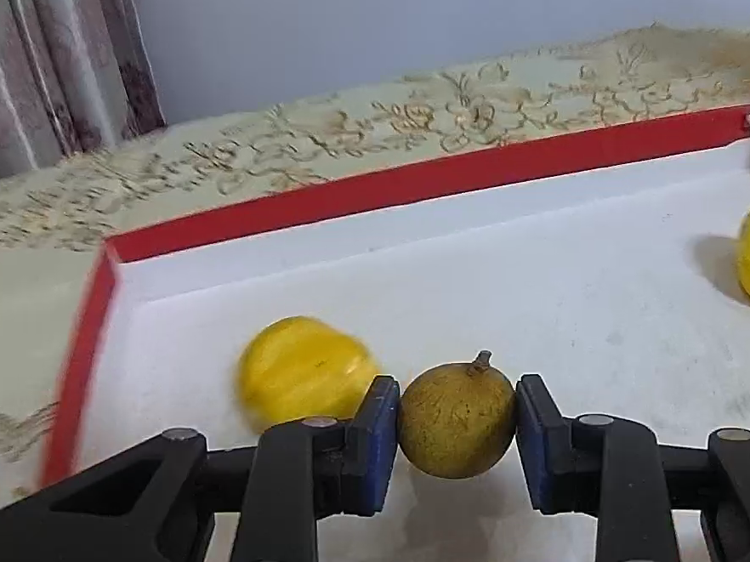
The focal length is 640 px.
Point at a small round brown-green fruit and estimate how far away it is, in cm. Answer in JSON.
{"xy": [454, 423], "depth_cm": 12.9}
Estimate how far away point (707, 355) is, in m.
0.209
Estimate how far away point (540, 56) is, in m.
0.459
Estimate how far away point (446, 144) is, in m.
0.340
